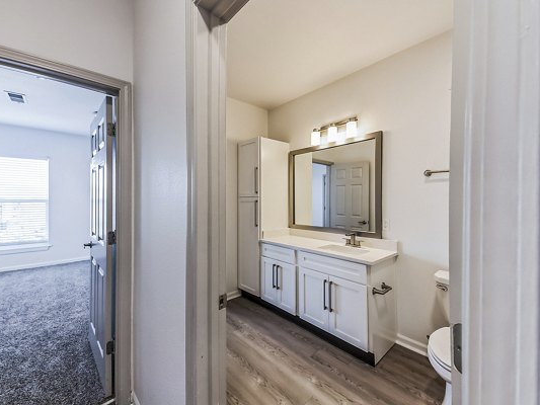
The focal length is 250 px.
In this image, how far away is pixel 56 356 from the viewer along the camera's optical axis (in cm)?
199

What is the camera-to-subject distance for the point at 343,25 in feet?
6.24

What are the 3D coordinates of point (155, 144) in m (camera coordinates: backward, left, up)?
(-1.27, 0.59, 0.30)

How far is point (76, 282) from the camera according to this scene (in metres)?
3.73

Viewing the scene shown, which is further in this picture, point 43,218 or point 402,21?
point 43,218

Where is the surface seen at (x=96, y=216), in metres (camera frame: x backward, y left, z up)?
(-1.94, 1.39, -0.11)

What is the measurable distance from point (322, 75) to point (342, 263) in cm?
191

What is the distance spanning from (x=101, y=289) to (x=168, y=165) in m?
1.22

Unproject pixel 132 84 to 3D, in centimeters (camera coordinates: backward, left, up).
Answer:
(-154, 87, 74)

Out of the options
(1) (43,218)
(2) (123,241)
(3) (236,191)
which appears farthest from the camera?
(1) (43,218)

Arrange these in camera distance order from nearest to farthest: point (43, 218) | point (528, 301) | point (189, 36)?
1. point (528, 301)
2. point (189, 36)
3. point (43, 218)

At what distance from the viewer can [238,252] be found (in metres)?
3.34

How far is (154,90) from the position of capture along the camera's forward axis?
1.28m

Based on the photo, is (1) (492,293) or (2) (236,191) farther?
(2) (236,191)

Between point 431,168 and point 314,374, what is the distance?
6.12ft

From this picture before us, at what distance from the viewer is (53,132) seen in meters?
4.50

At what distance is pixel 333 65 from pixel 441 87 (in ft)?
3.08

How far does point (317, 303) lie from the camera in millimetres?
2356

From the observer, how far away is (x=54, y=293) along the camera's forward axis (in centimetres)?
332

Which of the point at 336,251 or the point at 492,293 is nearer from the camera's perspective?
the point at 492,293

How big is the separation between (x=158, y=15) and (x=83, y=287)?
12.7 feet

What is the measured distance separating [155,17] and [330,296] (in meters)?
2.32

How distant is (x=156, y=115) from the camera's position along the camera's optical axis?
1258 millimetres
